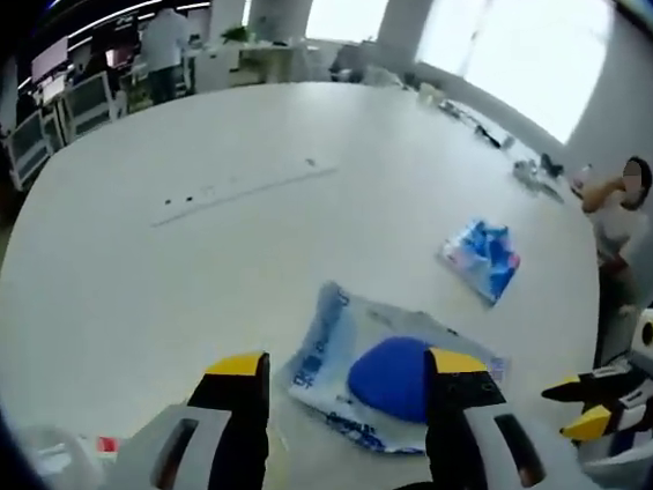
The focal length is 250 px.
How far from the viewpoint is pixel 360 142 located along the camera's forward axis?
0.475 m

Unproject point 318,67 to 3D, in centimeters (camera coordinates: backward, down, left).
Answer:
(-215.6, -192.1, 11.2)

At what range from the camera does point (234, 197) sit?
0.310 m

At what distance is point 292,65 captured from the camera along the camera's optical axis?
2.300 meters

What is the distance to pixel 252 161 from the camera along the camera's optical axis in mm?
372

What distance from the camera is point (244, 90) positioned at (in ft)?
2.144

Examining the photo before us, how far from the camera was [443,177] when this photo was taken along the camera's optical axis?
0.444m

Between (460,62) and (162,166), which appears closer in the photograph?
(162,166)

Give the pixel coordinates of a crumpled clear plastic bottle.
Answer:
(54, 458)

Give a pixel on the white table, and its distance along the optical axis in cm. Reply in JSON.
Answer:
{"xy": [232, 243], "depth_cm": 26.0}

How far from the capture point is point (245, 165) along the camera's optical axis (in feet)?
1.182

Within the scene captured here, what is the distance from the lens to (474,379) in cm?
7.2

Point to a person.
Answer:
(615, 214)

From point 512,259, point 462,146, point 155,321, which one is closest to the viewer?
point 155,321

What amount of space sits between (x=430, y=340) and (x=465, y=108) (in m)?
1.630

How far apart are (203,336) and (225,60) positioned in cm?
289.9

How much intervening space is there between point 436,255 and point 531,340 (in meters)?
0.186

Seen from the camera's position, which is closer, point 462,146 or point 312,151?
point 312,151

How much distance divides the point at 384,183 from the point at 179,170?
33.8 cm

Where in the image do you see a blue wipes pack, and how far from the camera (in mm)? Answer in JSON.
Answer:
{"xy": [483, 257], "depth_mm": 262}

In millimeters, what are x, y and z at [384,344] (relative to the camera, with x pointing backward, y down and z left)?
(-196, 86, -49)
